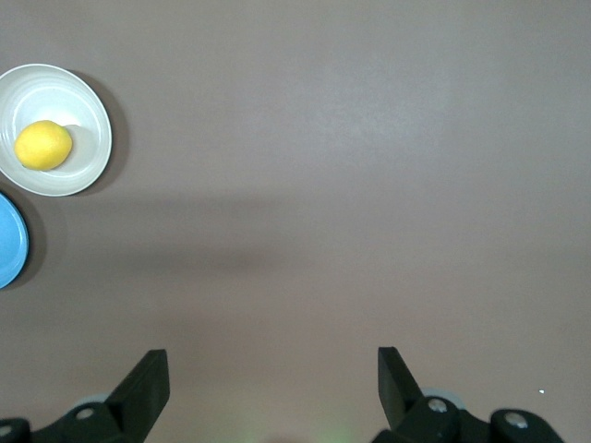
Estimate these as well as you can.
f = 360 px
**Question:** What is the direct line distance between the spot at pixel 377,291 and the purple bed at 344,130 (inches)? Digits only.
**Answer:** No purple bed in this image

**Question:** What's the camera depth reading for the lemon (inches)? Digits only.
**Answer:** 20.1

